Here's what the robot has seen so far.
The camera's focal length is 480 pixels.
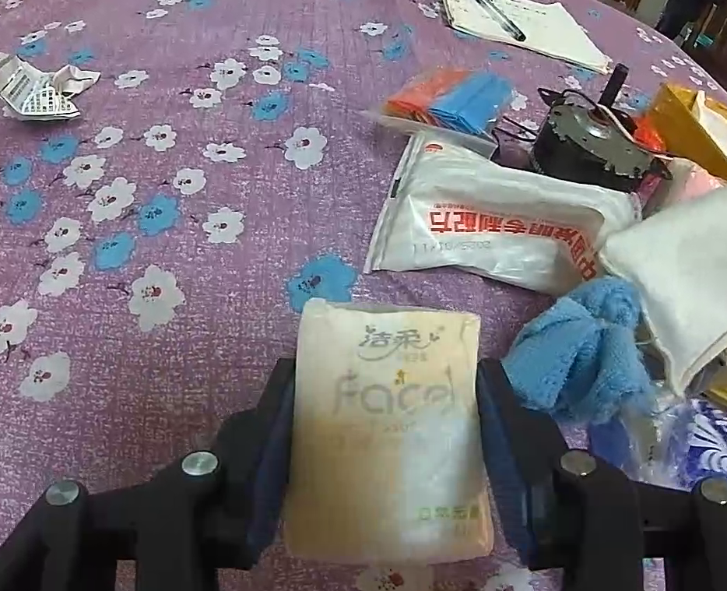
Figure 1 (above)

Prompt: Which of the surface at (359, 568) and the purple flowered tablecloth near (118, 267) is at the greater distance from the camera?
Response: The purple flowered tablecloth near (118, 267).

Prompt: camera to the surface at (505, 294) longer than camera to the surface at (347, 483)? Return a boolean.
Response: True

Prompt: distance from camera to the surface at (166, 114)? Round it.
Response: Roughly 23 cm.

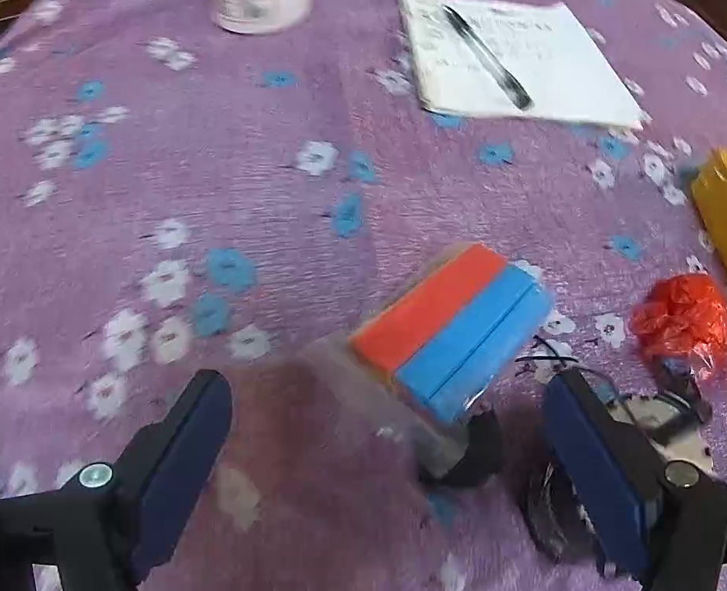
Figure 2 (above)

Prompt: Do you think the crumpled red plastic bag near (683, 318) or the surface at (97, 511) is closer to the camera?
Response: Pretty sure it's the surface at (97, 511).

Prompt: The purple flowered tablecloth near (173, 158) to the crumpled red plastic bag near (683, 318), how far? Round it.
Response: About 29 cm, straight-line.

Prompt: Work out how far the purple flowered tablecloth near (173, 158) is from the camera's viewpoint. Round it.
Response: Roughly 26 cm from the viewpoint.

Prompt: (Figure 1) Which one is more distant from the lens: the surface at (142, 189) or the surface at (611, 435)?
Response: The surface at (142, 189) is farther.

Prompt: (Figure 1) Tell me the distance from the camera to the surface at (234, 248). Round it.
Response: Its depth is about 19 cm.

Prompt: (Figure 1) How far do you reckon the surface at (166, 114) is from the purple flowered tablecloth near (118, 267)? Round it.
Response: That's roughly 11 cm.

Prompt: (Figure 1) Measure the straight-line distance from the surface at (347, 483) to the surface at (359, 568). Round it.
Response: About 4 cm.

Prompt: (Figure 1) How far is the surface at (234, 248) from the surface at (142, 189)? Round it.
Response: Looks like 6 cm.

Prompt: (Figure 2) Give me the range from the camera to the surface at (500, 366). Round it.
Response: 17 cm or so.

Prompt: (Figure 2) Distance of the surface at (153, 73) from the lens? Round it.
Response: Around 31 cm.

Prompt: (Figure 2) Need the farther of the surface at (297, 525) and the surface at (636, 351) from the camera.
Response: The surface at (636, 351) sits farther back.

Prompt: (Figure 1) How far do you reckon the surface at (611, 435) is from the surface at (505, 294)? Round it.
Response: Roughly 7 cm in a straight line.

